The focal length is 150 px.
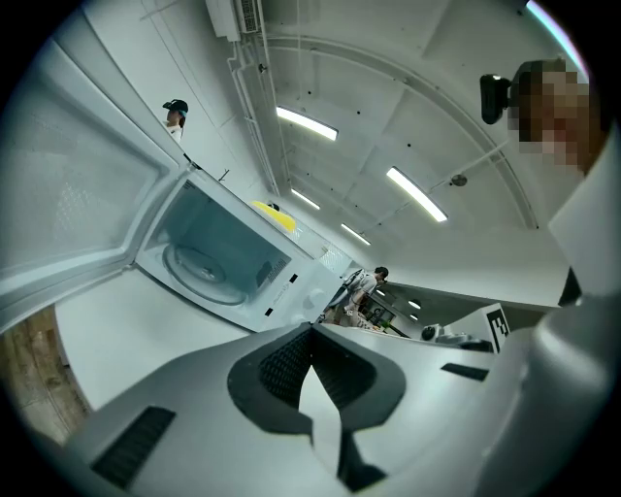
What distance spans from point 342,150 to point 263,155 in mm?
2349

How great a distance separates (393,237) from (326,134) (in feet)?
12.272

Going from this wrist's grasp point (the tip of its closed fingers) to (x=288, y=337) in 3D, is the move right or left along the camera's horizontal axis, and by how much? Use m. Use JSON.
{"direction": "left", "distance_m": 0.023}

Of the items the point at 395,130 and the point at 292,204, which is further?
the point at 292,204

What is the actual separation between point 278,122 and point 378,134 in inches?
91.19

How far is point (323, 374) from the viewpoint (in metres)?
0.085

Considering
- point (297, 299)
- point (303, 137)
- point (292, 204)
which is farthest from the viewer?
point (292, 204)

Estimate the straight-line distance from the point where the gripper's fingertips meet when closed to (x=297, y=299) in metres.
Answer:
0.217

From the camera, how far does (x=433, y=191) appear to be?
7.708 ft

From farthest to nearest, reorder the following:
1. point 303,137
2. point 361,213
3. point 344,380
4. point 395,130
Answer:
point 361,213, point 303,137, point 395,130, point 344,380

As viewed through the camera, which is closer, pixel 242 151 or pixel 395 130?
pixel 395 130

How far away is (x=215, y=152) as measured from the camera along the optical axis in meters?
2.686

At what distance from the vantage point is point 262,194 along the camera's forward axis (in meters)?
5.271

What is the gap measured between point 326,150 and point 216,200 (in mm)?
3940

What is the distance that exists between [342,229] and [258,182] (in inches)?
140.86

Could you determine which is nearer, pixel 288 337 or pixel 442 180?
pixel 288 337

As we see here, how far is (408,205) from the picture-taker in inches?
121.81

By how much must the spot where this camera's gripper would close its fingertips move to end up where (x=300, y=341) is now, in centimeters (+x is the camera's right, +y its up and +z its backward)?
(-1.6, -0.9, 2.1)

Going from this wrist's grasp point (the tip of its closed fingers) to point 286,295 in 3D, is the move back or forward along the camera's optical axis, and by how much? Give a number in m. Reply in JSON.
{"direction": "forward", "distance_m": 0.228}

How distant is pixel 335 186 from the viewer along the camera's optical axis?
4328 mm

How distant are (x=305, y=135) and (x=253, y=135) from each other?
136.7cm

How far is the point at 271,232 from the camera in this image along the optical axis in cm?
29.9

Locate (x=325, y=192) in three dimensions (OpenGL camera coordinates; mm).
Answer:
(447, 1944, -4872)

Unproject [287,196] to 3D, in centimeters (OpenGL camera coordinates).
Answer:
(-95.6, 200.0, -538.3)

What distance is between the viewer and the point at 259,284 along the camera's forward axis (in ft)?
1.290

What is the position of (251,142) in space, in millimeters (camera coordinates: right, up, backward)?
(-1735, 3042, -3456)

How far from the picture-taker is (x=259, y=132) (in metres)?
2.955
